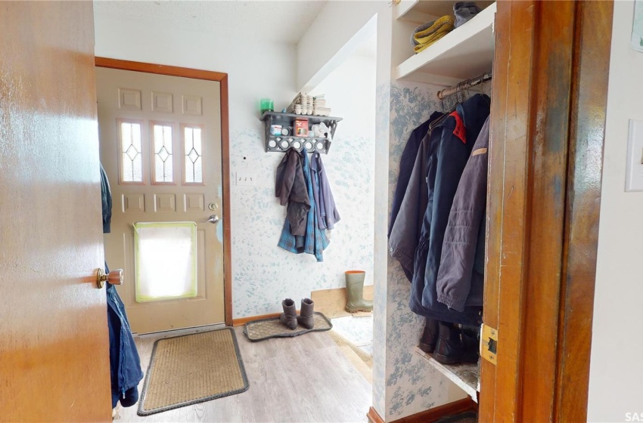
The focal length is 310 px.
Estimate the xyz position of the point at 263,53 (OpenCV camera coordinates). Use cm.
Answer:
(-47, -130, 252)

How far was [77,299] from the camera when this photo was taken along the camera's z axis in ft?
2.23

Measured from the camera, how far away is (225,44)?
7.95 ft

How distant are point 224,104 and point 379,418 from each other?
2.34 m

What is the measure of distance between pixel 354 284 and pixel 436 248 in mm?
1849

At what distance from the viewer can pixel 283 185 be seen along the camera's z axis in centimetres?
256

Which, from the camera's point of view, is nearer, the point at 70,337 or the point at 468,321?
the point at 70,337

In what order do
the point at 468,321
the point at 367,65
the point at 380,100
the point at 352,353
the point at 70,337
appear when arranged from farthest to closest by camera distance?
1. the point at 367,65
2. the point at 352,353
3. the point at 380,100
4. the point at 468,321
5. the point at 70,337

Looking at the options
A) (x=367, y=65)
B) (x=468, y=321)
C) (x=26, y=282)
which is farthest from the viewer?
(x=367, y=65)

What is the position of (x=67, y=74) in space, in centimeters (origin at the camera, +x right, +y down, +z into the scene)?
(-55, -30, 67)

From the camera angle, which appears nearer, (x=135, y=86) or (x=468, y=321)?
(x=468, y=321)

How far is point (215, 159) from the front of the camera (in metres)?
2.47

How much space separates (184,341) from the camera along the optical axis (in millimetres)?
2297

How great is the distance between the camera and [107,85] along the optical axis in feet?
7.17

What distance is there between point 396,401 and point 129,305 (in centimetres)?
203

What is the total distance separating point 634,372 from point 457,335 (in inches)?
33.4

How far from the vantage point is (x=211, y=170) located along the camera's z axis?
8.08 ft

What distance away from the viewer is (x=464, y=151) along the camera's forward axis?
3.69 ft

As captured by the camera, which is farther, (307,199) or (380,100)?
(307,199)

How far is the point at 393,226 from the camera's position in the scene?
1303 mm

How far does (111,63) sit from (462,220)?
99.1 inches

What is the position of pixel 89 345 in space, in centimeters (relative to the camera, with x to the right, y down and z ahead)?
(-57, 33, 76)

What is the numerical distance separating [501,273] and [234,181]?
2.28m
